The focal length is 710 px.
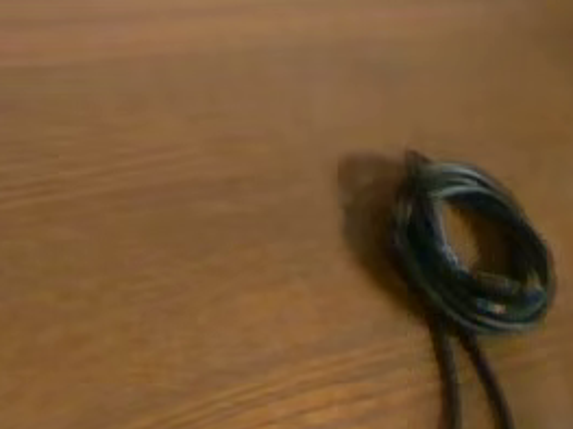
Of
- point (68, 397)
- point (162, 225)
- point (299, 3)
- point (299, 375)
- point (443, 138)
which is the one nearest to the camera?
point (68, 397)

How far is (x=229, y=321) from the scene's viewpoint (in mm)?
381

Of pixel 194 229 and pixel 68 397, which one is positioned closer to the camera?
pixel 68 397

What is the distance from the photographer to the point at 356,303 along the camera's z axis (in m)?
0.411

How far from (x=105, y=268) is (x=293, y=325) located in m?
0.106

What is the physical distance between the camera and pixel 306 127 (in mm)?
481

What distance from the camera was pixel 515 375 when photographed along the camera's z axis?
1.365 feet

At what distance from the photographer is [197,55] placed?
1.602ft

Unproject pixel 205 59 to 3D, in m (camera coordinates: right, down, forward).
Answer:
(-0.056, -0.107, 0.490)

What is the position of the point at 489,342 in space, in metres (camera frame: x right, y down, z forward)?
(0.121, 0.077, 0.424)

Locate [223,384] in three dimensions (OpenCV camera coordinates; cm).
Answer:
(-3.2, 8.7, 36.0)

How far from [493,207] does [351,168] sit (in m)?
0.096

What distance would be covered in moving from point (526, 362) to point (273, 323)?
157 millimetres

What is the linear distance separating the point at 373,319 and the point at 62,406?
0.177m

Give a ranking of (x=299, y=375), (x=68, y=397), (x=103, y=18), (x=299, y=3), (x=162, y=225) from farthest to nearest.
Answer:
(x=299, y=3) → (x=103, y=18) → (x=162, y=225) → (x=299, y=375) → (x=68, y=397)

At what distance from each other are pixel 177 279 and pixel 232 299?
0.032 metres

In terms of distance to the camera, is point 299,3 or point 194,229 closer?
point 194,229

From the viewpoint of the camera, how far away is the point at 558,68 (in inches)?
24.09

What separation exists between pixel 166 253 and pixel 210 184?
5.9cm

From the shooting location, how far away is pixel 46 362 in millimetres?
340

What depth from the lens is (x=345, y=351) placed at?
391 mm

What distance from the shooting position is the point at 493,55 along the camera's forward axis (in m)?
0.594
